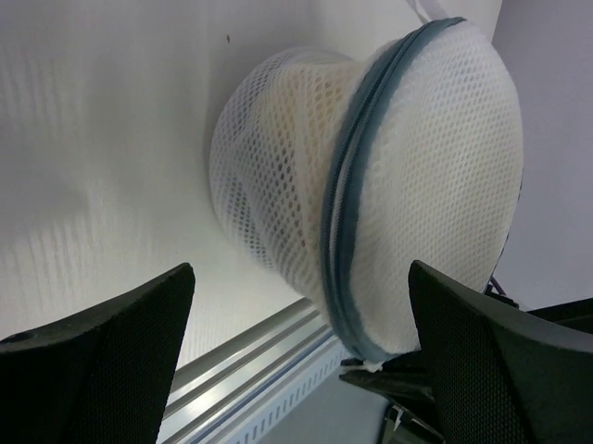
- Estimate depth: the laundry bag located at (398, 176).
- approx. 14.9 centimetres
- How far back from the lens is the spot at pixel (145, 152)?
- approx. 17.9 centimetres
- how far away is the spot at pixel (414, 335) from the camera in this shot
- approx. 18.2 centimetres
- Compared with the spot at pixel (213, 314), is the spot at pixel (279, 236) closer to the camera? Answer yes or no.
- yes
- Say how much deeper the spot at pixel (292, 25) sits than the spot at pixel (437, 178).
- approx. 6.3 centimetres
